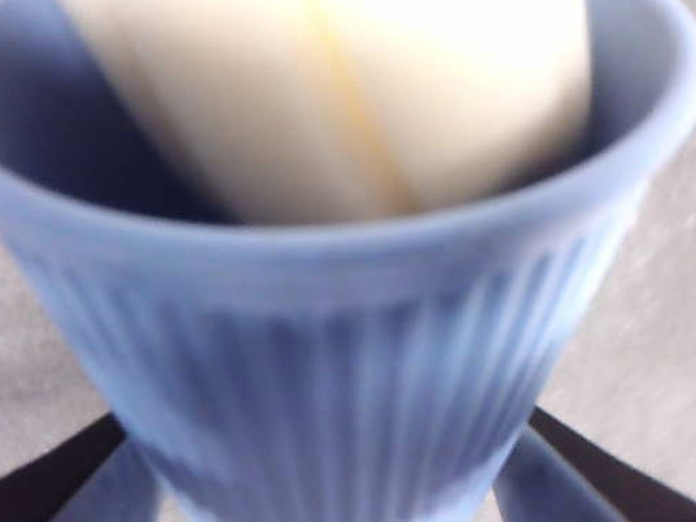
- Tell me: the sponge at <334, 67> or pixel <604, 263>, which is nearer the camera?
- Pixel <604, 263>.
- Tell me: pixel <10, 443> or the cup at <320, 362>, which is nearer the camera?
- The cup at <320, 362>.
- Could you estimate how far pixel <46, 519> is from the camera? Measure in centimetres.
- 7.7 cm.
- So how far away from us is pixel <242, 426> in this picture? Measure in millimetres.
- 68 mm.
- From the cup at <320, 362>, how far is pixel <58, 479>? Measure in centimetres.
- 5.1 cm.
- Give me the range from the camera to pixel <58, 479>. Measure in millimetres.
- 86 mm.
